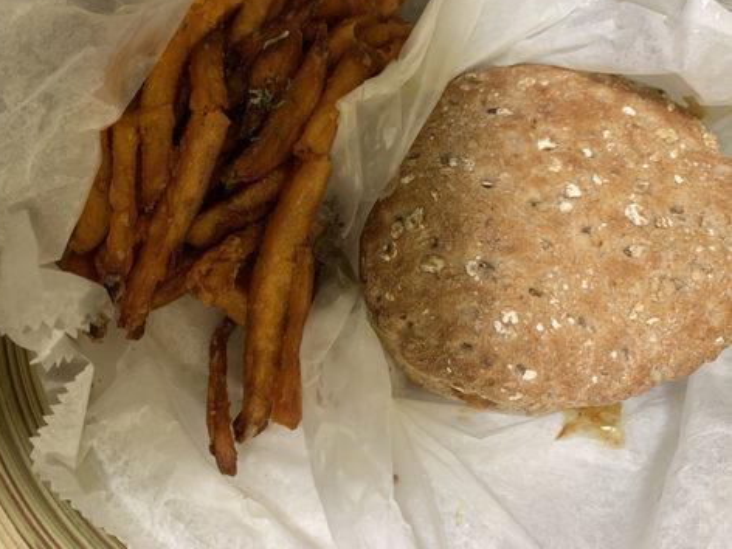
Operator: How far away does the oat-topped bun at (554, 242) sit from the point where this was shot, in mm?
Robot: About 405 mm
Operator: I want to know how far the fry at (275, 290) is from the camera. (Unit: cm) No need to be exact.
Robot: About 40 cm
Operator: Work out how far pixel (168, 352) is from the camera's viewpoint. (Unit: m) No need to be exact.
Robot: About 0.44 m
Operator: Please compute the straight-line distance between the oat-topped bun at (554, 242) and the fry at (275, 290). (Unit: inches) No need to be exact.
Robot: About 3 in
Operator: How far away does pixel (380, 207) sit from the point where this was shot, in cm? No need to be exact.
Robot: About 43 cm
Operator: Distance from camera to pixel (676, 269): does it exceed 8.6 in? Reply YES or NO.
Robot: YES
